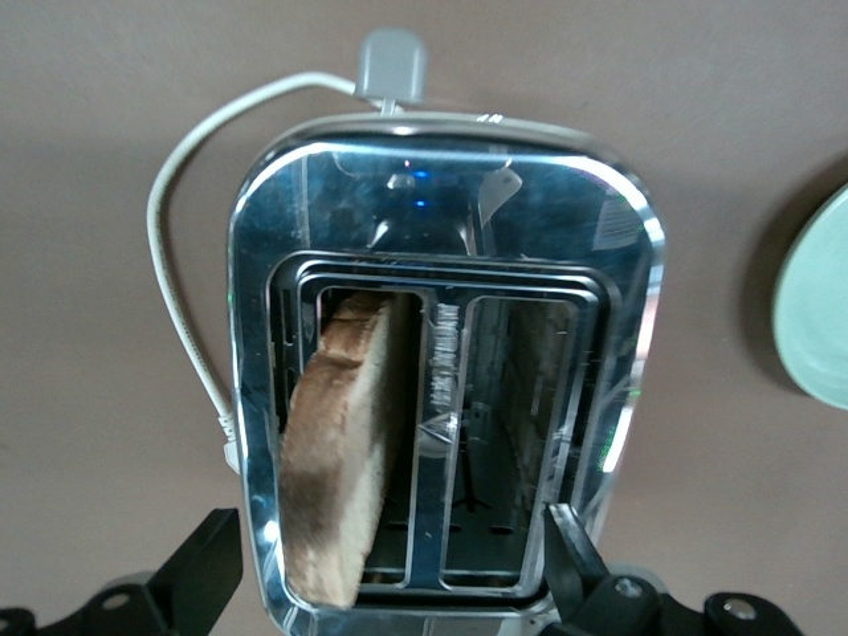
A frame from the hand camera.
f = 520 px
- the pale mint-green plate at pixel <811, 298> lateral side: right
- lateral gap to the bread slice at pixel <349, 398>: 1.4 centimeters to the left
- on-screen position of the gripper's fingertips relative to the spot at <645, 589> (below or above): above
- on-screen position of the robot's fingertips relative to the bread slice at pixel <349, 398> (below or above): below
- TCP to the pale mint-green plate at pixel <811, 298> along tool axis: 20.3 centimeters
